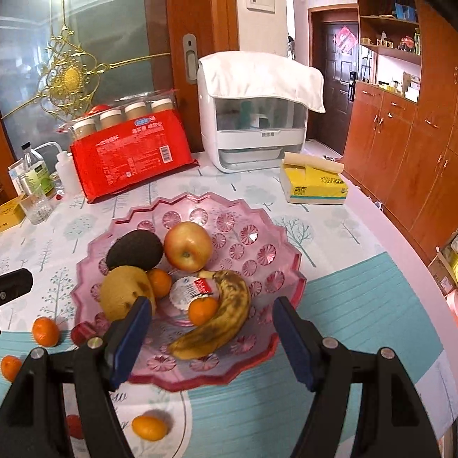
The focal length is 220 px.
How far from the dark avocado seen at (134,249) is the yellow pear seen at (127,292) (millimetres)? Approx. 70 mm.
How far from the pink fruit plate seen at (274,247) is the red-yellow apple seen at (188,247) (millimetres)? Approx. 110 mm.
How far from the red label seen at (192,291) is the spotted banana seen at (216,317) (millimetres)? Approx. 85 mm.
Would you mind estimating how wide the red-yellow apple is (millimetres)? Approx. 66 mm.
